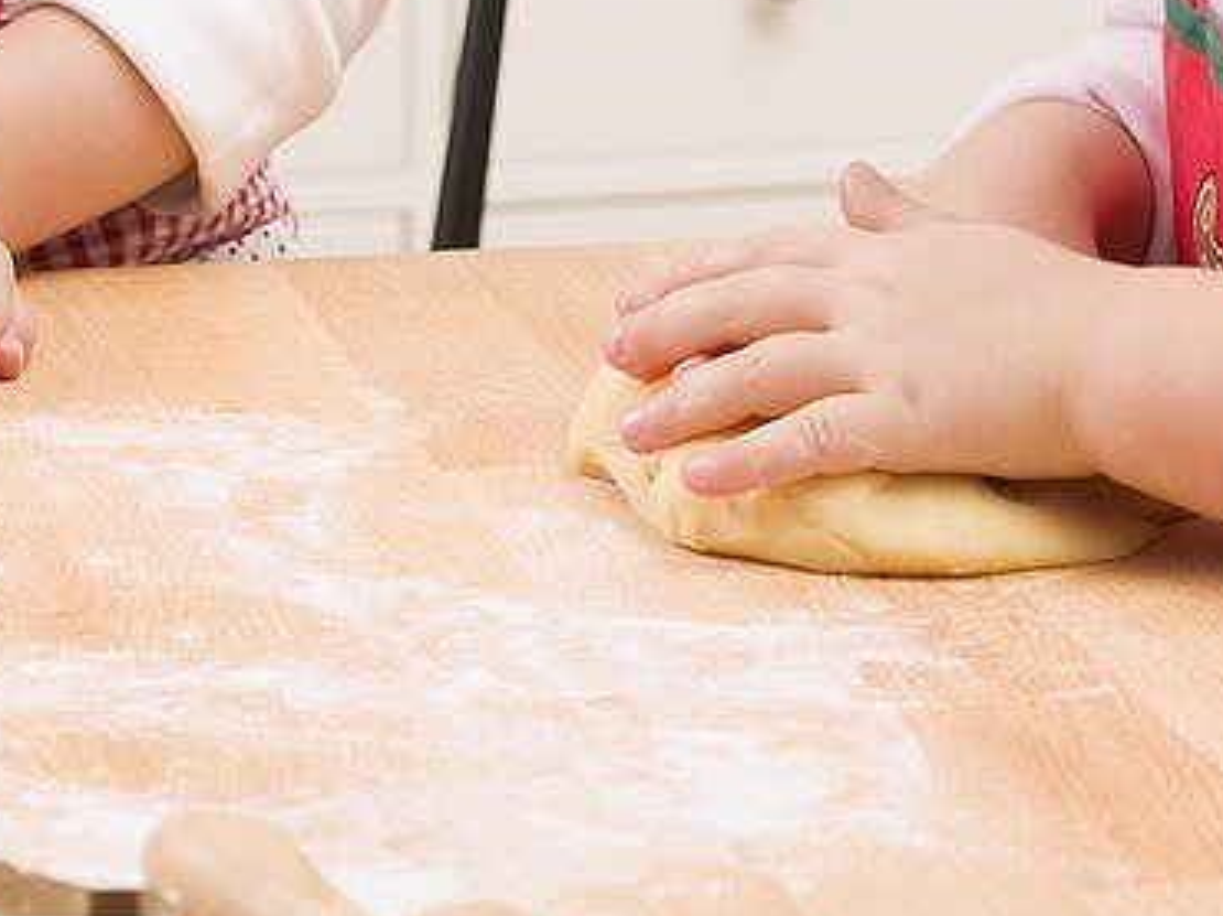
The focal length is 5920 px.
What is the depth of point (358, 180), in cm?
289.7
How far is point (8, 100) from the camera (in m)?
1.681
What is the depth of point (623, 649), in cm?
133.9
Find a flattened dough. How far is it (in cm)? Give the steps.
Location: (867, 510)
Opposite edges: (566, 458), (1178, 517)
Span in the image = sqrt((1178 - 566)**2 + (517 - 458)**2) = 615 px
Physical span ~ 14.5 cm
Distance from the camera = focal length * physical span / span in the image = 5920 * 14.5 / 615 = 139.6 cm
